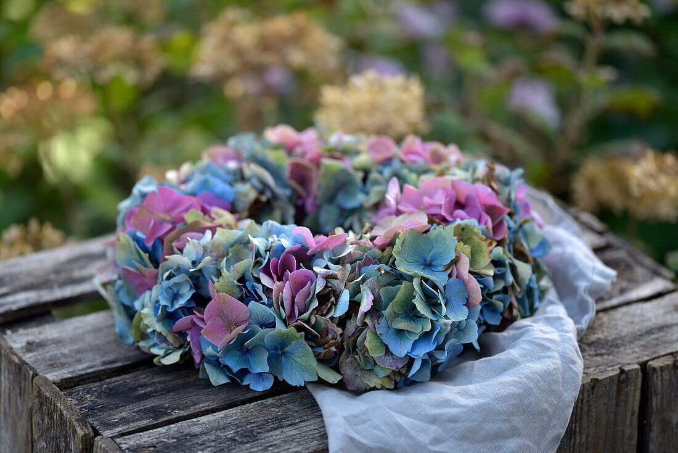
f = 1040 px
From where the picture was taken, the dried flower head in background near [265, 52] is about 114.9 cm away.
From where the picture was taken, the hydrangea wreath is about 69.1 cm away.
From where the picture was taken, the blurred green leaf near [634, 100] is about 122.3 cm away.
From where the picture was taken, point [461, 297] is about 69.2 cm away.
